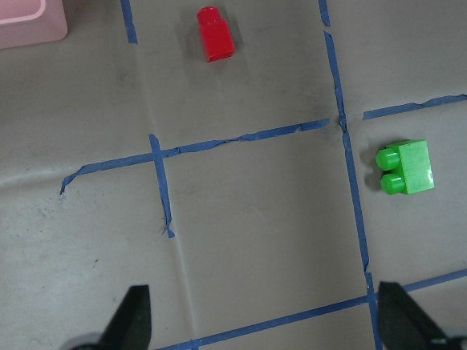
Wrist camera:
**Rotate the picture so its left edge becomes the top. Is the green block seen at column 407, row 170 now above or below the red block seen at column 216, row 34?**
below

**If a tape measure were stretched from the red block seen at column 216, row 34 to the green block seen at column 407, row 170, which way would it unroll in the image, left or right?**
right

